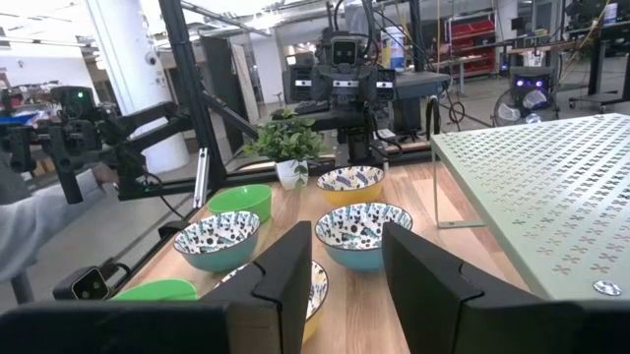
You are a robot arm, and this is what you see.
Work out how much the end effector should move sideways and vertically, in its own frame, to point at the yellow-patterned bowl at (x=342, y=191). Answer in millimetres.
31 millimetres right, 144 millimetres down
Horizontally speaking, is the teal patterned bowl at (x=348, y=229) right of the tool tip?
Yep
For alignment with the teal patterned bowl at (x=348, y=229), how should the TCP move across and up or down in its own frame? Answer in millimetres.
35 millimetres right, 166 millimetres down
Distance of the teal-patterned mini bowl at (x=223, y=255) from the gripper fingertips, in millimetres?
328 millimetres
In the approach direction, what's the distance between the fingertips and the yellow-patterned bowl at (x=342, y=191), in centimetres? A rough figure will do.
39 centimetres
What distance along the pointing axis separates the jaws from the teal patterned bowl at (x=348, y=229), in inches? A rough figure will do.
12 inches
